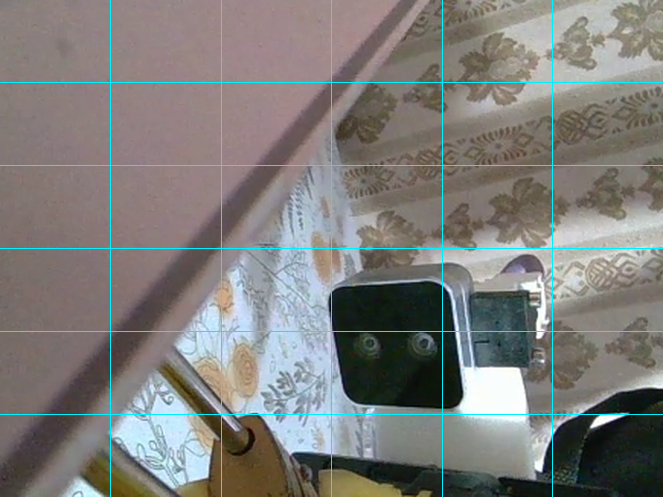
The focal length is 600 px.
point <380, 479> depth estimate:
0.184 m
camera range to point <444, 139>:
0.615 m
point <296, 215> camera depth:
0.414 m
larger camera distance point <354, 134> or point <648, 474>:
Point <354, 134>
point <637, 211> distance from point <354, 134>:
0.279 m
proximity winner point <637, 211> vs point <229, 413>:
Point <229, 413>
